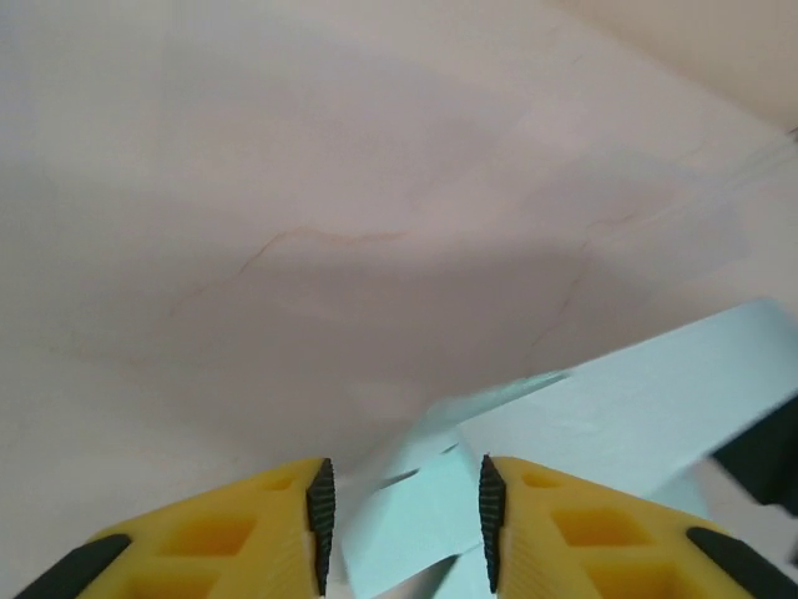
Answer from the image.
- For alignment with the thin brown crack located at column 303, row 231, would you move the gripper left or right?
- Left.
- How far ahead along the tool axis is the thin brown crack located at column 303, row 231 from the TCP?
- 16.4 cm.
